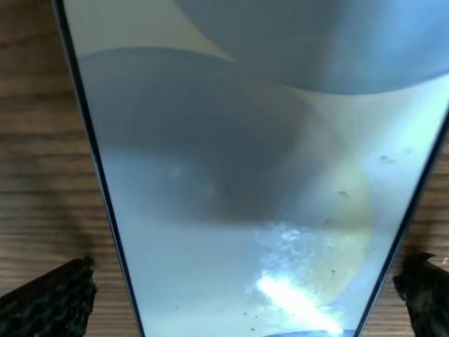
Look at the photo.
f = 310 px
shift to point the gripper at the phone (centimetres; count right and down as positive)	+0.7, -5.5
